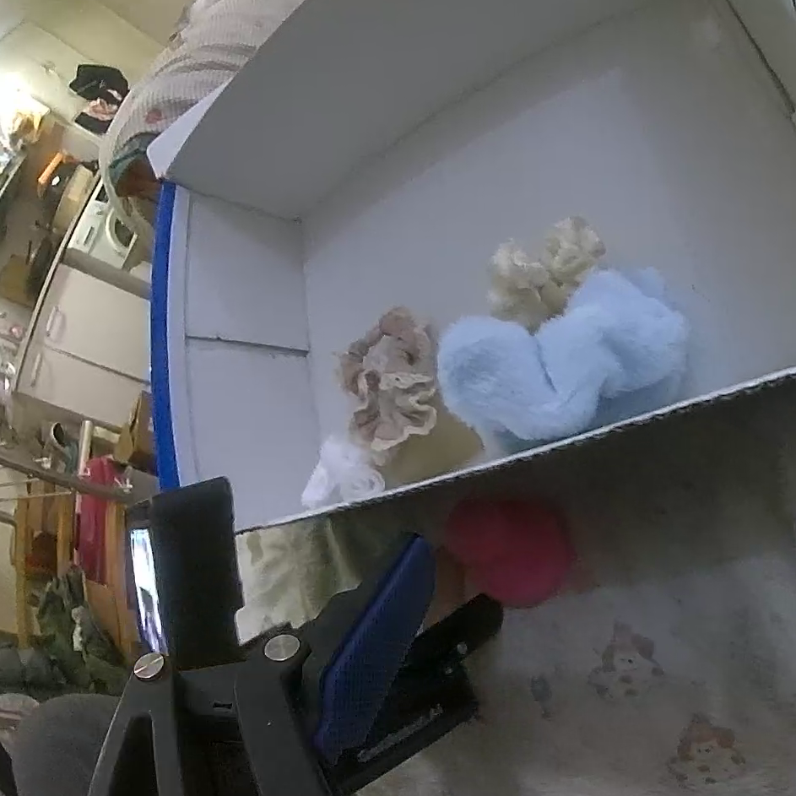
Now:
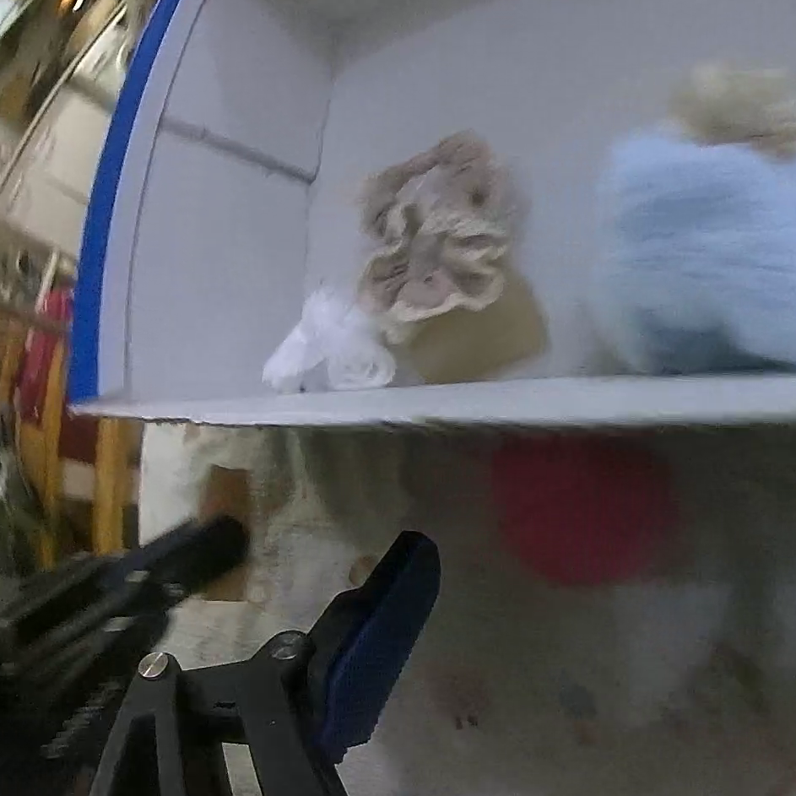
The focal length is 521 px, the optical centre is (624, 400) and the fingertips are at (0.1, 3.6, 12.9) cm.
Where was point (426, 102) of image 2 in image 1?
[371, 282]
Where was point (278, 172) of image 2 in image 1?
[281, 353]
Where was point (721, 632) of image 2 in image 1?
[621, 620]
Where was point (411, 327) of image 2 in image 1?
[386, 453]
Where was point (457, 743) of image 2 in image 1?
[468, 736]
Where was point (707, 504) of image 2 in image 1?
[594, 529]
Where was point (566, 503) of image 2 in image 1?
[501, 546]
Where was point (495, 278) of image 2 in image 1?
[431, 411]
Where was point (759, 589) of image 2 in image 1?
[641, 585]
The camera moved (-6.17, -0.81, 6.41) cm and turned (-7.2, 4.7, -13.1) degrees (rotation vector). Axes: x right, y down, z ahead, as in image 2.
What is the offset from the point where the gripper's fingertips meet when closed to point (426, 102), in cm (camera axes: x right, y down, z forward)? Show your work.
In image 1: (371, 282)
Lens distortion: large, but it has little effect on this depth
Without the rotation = (371, 282) rotated by (7.2, -4.7, 13.1) degrees = (348, 139)
Parallax in x = 348 - 426 = -78 px
Pixels from centre = 348 - 624 = -276 px
Depth = (focal length · move right - pixels from centre · move ahead) / parallax = (521 · (-6.17) - (-276) · 6.41) / (-78) = (-3214.57 - (-1769.16)) / (-78) = -1445.41 / (-78) = 18.5 cm
Right of the camera ≈ -8.5 cm
Down from the camera ≈ -12.8 cm
Offset = (right, down, depth) - fingertips = (-8.5, -12.8, 18.5) - (0.1, 3.6, 12.9) = (-8.6, -16.4, 5.6) cm
Between the fingers? no
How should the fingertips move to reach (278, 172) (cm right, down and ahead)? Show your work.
In image 1: (281, 353)
Lens distortion: too large to triangulate
Estimated depth ≈ 18.5 cm
Right of the camera ≈ -16.0 cm
Down from the camera ≈ -10.6 cm
Offset = (right, down, depth) - fingertips = (-16.0, -10.6, 18.5) - (0.1, 3.6, 12.9) = (-16.1, -14.2, 5.6) cm
Between the fingers? no
